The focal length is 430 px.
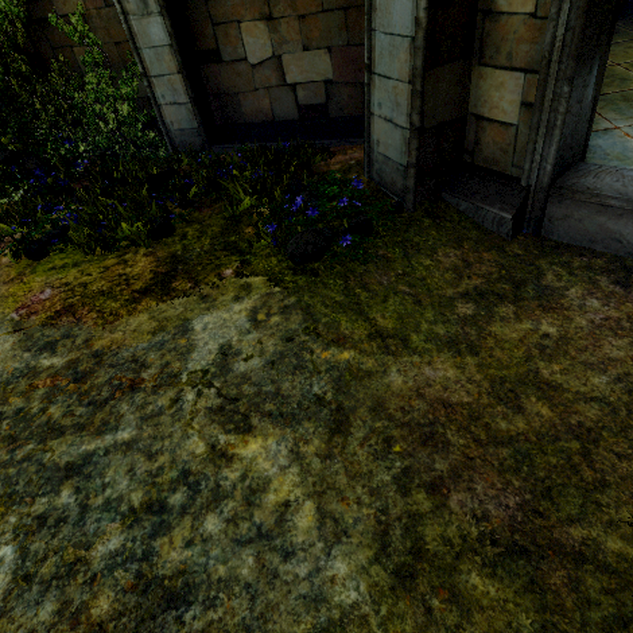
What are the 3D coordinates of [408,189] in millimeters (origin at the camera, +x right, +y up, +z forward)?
(968, 1339, 4391)

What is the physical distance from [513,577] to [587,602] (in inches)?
13.0

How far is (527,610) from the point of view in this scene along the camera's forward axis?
2.13 meters

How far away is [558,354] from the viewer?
3186 millimetres

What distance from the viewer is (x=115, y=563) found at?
2548mm

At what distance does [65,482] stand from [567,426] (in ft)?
10.7

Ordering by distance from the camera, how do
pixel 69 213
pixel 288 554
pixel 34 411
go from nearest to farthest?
pixel 288 554
pixel 34 411
pixel 69 213

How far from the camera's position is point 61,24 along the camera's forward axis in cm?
651

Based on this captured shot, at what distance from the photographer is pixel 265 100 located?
20.8 feet

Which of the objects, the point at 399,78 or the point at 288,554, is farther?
the point at 399,78

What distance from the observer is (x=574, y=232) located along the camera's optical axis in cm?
405

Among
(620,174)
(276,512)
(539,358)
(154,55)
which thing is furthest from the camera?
(154,55)

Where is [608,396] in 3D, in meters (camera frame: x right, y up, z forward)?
(1.96, -0.53, 2.86)

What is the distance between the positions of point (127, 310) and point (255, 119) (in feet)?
13.1

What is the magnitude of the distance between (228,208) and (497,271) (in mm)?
3033

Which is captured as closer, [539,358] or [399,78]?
[539,358]

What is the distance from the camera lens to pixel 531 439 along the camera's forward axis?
2731 mm

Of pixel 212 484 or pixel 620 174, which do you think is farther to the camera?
pixel 620 174

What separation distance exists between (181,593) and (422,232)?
3.51 metres

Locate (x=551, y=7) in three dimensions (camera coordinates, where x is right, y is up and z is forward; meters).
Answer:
(1.80, 2.36, 3.08)

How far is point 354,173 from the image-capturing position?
5273 mm

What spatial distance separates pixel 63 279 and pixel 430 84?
14.0 ft

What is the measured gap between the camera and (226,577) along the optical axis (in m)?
2.44
